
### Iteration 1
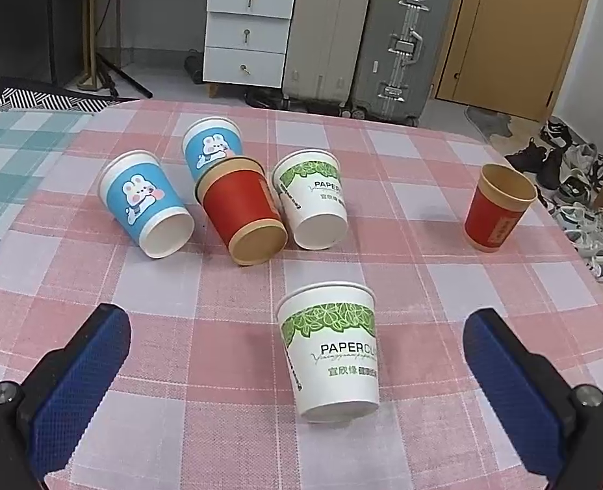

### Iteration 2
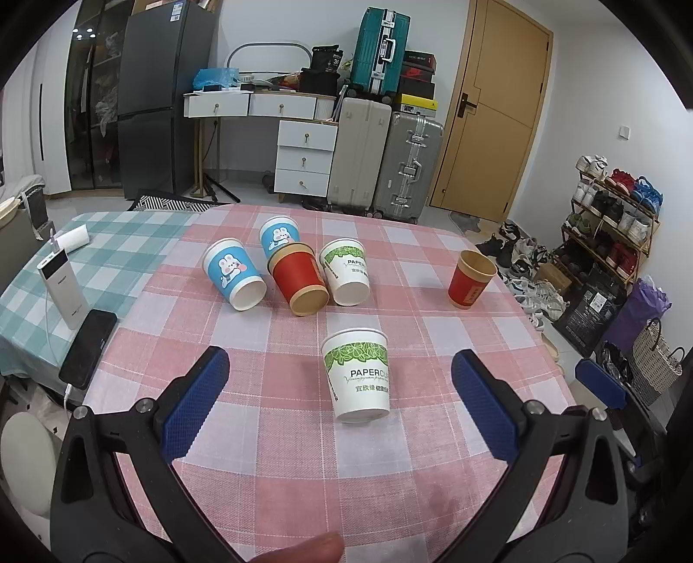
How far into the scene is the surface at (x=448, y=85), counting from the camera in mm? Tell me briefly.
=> Roughly 1635 millimeters from the viewpoint.
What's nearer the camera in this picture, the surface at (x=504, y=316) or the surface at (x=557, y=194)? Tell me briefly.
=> Should be the surface at (x=504, y=316).
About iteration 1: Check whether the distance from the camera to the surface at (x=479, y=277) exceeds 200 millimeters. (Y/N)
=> Y
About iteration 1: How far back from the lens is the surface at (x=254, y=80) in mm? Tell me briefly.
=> Approximately 1616 millimeters.
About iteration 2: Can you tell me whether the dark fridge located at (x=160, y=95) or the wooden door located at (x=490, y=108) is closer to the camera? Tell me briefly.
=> Going with the dark fridge.
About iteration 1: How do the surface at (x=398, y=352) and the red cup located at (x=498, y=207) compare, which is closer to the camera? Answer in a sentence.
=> Pretty sure it's the surface at (x=398, y=352).
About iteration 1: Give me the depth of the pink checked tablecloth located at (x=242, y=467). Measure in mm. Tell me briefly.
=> Roughly 233 millimeters from the viewpoint.
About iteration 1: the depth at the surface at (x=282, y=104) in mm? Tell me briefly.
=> 1701 millimeters from the camera.
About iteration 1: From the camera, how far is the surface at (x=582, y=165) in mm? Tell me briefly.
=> 1756 millimeters.
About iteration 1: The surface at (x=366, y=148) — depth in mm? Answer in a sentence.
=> I'd say 580 millimeters.
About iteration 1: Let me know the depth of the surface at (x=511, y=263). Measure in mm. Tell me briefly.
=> About 429 millimeters from the camera.
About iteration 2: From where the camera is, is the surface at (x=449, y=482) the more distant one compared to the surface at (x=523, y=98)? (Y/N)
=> N
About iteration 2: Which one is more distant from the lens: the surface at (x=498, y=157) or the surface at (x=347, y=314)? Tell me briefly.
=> The surface at (x=498, y=157), I'd say.
